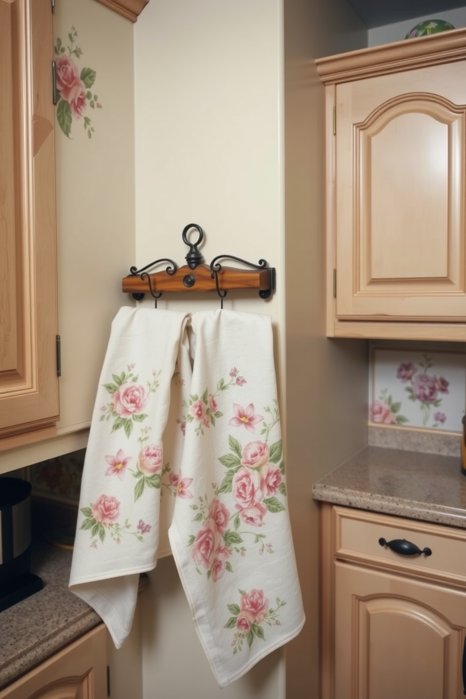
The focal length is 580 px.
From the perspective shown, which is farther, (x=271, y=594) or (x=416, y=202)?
(x=416, y=202)

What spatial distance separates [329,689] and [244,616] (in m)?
0.52

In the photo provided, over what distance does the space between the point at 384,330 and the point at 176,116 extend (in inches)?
28.7

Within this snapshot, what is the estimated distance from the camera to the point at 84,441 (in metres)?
1.29

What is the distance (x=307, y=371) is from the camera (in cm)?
141

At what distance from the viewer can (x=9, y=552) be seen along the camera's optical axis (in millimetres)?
1206

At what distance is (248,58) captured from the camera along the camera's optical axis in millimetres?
1257

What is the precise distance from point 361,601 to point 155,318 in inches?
34.3

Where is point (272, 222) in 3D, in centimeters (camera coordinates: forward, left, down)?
(125, -8, -27)

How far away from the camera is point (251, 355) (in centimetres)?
119

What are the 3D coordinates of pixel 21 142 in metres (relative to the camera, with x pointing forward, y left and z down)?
(1.09, 0.40, -0.39)

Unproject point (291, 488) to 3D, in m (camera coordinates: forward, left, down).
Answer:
(1.32, -0.13, 0.32)

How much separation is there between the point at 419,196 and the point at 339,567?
95 centimetres

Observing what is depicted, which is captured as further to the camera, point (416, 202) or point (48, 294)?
point (416, 202)

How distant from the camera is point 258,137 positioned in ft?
4.11

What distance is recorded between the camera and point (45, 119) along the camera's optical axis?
1.13m

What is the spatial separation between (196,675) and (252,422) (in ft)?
2.17

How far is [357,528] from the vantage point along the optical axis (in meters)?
1.44

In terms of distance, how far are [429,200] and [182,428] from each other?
0.81 meters

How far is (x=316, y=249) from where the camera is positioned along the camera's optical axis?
1.45 meters

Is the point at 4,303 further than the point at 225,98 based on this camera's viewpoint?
No
